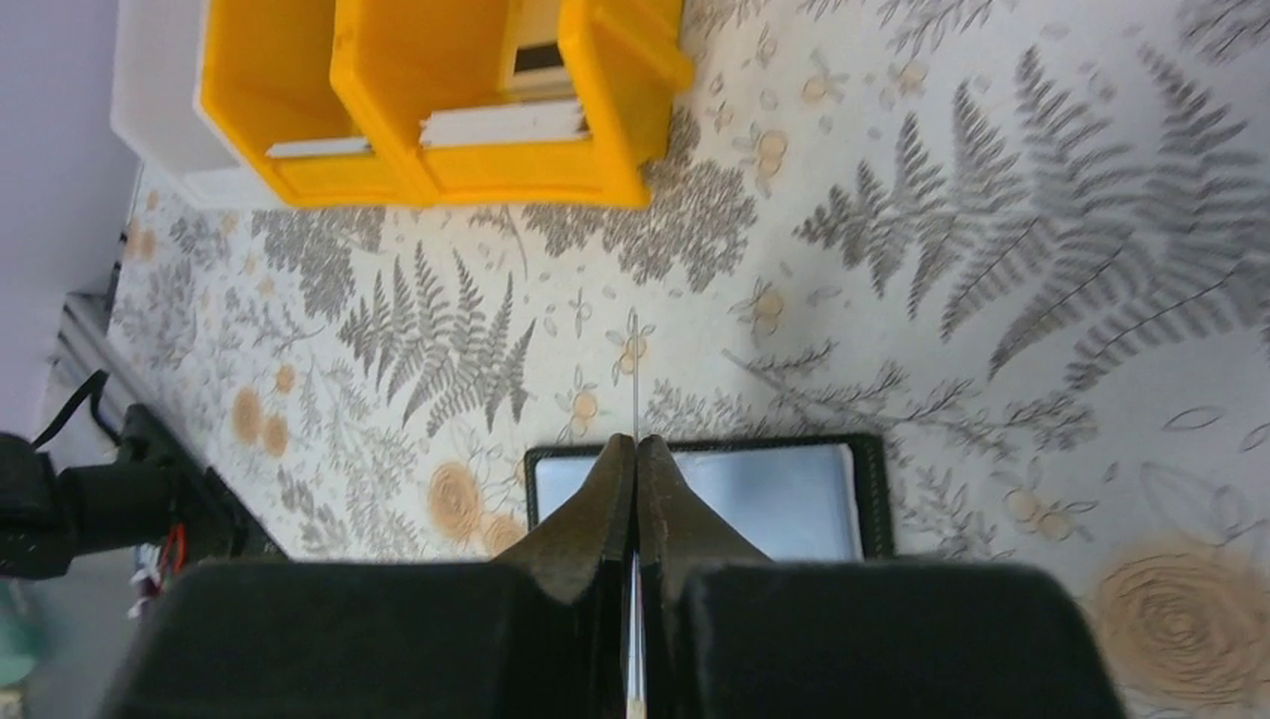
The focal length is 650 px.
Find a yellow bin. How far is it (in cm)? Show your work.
Location: (426, 51)
Opposite edges: (343, 103), (671, 103)
Span in the image = 671 − 343 = 328 px
True span ≈ 13.4 cm
Depth = focal length × true span ÷ span in the image = 650 × 13.4 ÷ 328 = 26.6 cm
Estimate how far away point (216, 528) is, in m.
0.450
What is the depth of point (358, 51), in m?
0.252
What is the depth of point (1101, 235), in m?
0.188
